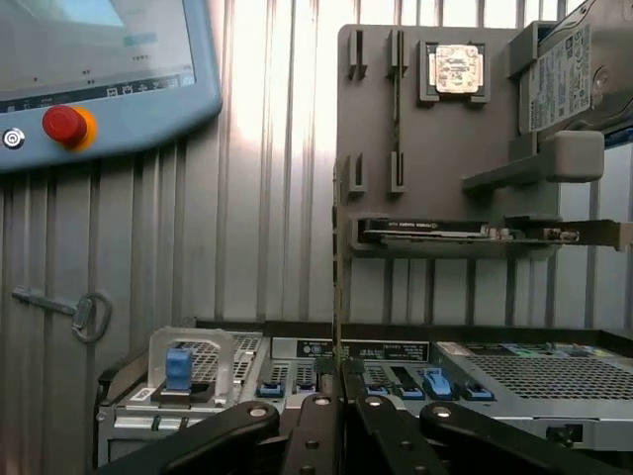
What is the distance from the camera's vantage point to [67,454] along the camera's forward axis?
36.3 cm

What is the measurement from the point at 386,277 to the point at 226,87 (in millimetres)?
233

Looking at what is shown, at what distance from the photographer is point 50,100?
0.325m

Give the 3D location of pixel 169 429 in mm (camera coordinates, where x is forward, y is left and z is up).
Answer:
(198, 75, -96)

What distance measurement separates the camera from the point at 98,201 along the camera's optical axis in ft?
1.185

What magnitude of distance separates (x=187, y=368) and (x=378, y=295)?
20.8cm

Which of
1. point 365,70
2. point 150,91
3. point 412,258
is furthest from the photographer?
point 412,258

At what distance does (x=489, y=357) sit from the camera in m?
0.309

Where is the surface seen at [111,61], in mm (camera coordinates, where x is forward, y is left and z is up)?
(329, 174, 154)

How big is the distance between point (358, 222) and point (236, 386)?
0.163 metres

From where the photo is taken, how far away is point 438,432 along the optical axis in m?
0.094

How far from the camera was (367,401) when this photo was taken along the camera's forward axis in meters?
0.109

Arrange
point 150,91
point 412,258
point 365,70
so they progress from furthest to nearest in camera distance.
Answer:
point 412,258 → point 365,70 → point 150,91

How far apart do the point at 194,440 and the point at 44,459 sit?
0.395 meters

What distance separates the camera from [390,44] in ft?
1.140

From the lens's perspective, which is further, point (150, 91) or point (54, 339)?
point (54, 339)

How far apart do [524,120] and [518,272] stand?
0.142 metres

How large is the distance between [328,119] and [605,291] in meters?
0.316

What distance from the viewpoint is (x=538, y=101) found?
1.071 ft

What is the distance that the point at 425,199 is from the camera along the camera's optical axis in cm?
36.0

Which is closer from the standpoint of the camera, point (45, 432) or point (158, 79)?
point (158, 79)

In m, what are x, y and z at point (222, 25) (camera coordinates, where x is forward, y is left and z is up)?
(0.362, 0.088, 0.204)
